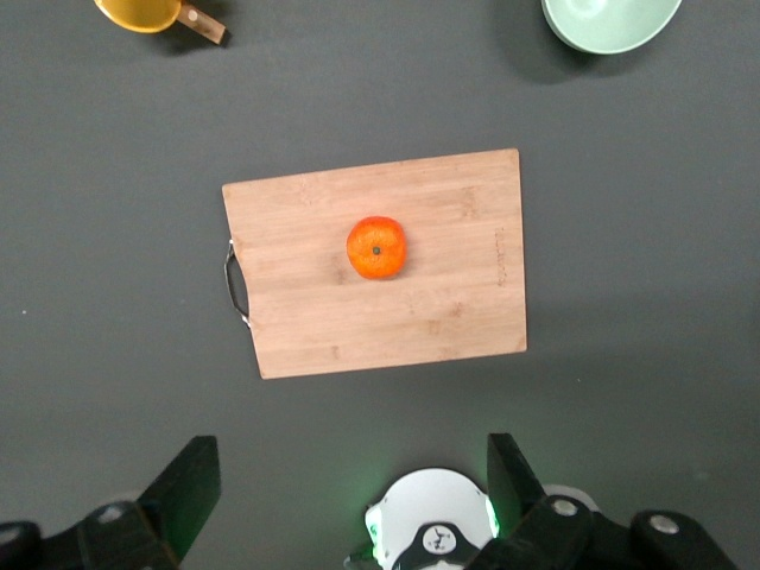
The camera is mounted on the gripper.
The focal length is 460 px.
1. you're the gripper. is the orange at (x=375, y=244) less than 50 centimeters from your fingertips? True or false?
true
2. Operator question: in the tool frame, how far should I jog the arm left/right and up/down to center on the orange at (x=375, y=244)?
right by 0.2 centimeters and up by 8.2 centimeters
